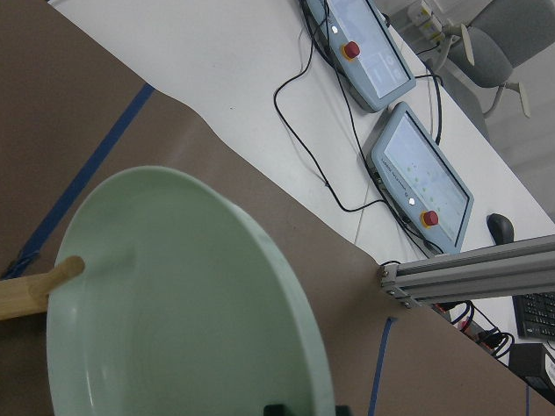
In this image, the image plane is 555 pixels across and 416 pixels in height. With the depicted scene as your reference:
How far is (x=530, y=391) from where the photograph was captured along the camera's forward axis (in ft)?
2.37

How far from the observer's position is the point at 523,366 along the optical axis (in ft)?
2.92

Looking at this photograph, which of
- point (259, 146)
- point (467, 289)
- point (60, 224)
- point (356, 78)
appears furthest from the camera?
point (356, 78)

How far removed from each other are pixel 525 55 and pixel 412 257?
63.32 inches

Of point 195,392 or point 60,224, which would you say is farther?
point 60,224

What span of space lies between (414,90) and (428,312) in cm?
58.5

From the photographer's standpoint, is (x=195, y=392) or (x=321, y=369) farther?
(x=195, y=392)

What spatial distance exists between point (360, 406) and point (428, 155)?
57.3 centimetres

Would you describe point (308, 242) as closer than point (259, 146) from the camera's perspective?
Yes

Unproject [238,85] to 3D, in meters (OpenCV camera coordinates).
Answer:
(-0.059, -0.187, 0.622)

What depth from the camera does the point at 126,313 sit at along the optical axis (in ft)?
0.82

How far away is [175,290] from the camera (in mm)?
231

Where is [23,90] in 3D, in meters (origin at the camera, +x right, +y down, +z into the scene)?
(-0.205, -0.094, 0.328)

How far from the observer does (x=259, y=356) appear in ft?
0.62

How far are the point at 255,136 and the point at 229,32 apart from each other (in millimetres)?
174

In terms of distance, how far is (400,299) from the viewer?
0.54 meters

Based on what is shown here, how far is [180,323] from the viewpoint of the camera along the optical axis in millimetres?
228

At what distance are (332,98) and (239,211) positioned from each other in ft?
2.04

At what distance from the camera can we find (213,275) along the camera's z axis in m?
0.21

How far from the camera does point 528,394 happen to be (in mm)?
715

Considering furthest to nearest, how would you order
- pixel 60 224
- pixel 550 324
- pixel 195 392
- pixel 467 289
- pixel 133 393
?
pixel 550 324 > pixel 467 289 > pixel 60 224 > pixel 133 393 > pixel 195 392

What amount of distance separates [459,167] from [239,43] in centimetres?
65.0

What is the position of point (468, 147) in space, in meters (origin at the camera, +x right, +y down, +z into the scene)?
(0.505, -0.159, 1.077)
